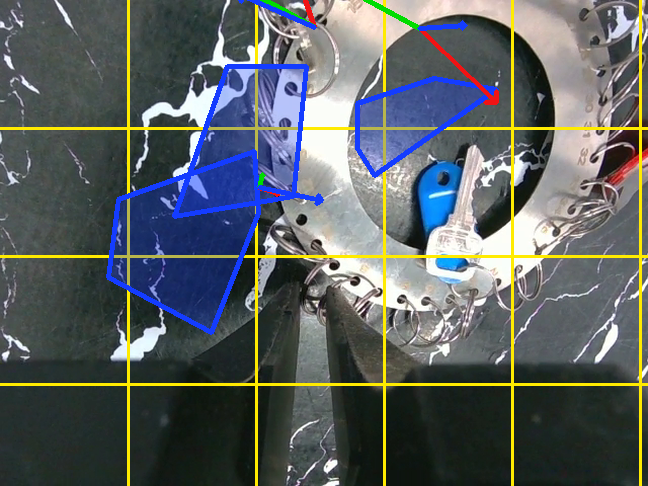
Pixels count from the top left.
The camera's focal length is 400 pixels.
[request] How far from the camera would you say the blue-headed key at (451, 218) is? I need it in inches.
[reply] 6.1
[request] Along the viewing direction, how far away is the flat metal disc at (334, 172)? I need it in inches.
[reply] 5.6
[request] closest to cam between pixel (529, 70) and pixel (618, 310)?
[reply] pixel (529, 70)
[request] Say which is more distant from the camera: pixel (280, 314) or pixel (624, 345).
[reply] pixel (624, 345)
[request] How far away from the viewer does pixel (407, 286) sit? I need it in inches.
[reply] 6.5
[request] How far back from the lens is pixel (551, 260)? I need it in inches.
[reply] 7.4
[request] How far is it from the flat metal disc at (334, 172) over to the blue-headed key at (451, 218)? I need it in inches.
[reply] 2.0
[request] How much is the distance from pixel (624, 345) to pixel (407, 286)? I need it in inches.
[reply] 6.1
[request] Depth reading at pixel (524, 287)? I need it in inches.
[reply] 7.4
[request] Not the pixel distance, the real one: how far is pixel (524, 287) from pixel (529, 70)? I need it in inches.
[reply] 3.8
